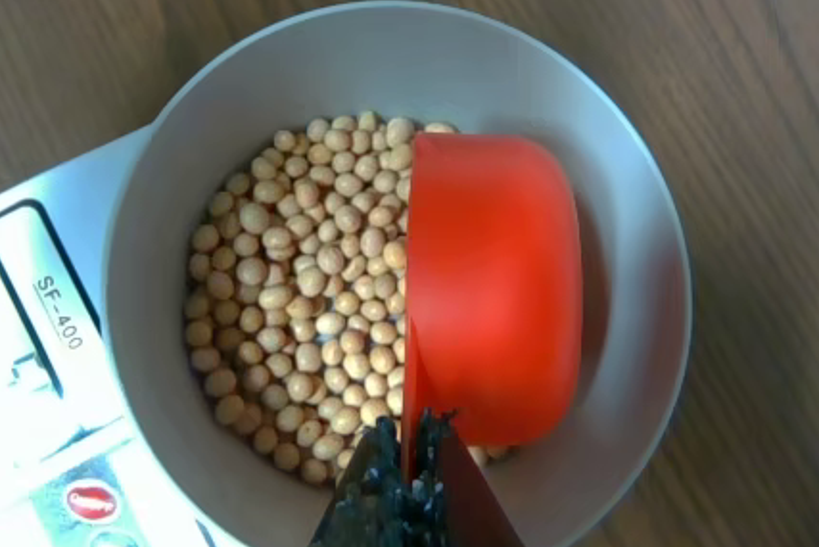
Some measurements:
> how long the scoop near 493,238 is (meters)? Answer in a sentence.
The estimate for the length of the scoop near 493,238 is 0.058 m.
